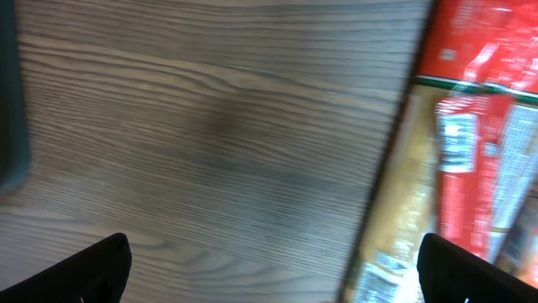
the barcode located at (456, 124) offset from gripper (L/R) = right: 10.3cm
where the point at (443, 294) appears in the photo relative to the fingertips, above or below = below
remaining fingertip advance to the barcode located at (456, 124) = 6.9cm
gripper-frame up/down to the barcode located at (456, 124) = up: 2.0cm
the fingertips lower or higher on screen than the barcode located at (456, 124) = lower
